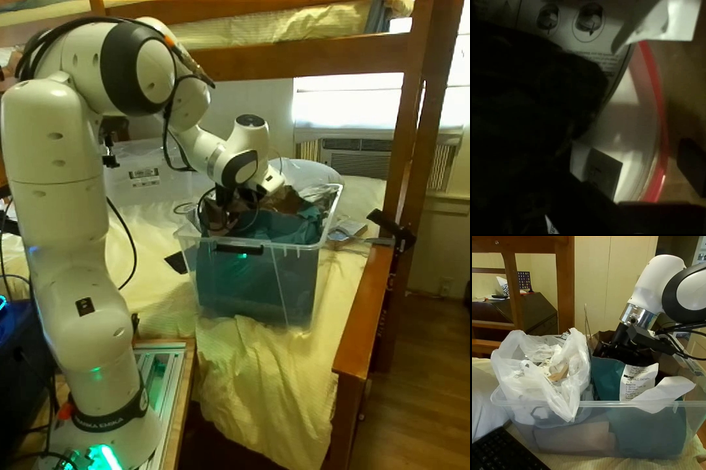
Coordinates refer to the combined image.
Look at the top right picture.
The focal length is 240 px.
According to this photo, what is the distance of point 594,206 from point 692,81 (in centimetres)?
11.8

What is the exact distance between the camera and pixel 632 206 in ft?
0.307

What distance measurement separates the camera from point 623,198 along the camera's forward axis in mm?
178

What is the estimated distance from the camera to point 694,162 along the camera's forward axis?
145 mm

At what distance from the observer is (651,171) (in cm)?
18.1

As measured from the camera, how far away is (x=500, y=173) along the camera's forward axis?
10.3cm

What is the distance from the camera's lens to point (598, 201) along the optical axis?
0.088 meters

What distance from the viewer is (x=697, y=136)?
17.1 centimetres

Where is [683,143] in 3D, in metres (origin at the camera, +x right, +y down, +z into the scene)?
(0.063, 0.018, 0.160)

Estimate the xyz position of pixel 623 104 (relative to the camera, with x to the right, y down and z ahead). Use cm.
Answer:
(2.3, -0.8, 16.1)

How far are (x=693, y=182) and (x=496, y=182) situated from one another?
0.113 metres

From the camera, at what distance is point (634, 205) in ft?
0.315

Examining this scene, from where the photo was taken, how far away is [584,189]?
9.5cm

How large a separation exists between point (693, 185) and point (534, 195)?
9.7cm

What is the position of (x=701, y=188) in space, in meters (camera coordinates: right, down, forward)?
(0.063, 0.040, 0.135)
